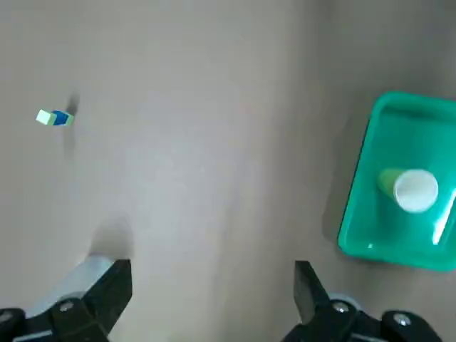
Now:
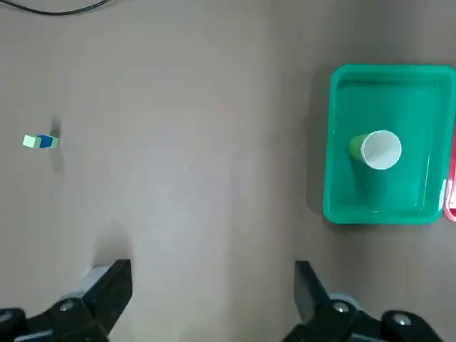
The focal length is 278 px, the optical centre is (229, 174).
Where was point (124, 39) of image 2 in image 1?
[160, 23]
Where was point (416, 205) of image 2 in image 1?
[436, 250]
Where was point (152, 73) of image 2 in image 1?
[185, 65]
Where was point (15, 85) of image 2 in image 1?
[36, 53]
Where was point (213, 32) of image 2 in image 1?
[257, 32]
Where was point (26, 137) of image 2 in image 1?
[41, 112]
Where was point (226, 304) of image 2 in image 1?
[219, 317]
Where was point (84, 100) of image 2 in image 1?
[107, 81]
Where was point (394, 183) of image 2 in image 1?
[418, 224]
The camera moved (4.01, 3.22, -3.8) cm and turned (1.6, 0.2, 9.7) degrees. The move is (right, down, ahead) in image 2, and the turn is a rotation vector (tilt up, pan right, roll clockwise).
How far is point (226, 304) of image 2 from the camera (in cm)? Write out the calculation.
In image 1: (219, 317)
Lens distortion: small
Corrected for the turn = (219, 317) rotated by (-1.6, -0.2, -9.7) degrees = (243, 327)
Parallax in y = 327 - 304 = 23 px
Pixels from centre = 327 - 174 = 153 px
Depth = (focal length * move down - pixels from centre * move ahead) / parallax = (278 * 3.22 - 153 * (-3.8)) / 23 = (895.16 - (-581.4)) / 23 = 1476.56 / 23 = 64.2 cm
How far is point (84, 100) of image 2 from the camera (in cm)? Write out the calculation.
In image 1: (107, 81)
Lens distortion: small
Corrected for the turn = (107, 81) rotated by (-1.6, -0.2, -9.7) degrees = (94, 111)
Parallax in y = 111 - 100 = 11 px
Pixels from centre = 111 - 174 = -63 px
Depth = (focal length * move down - pixels from centre * move ahead) / parallax = (278 * 3.22 - (-63) * (-3.8)) / 11 = (895.16 - 239.4) / 11 = 655.76 / 11 = 59.6 cm
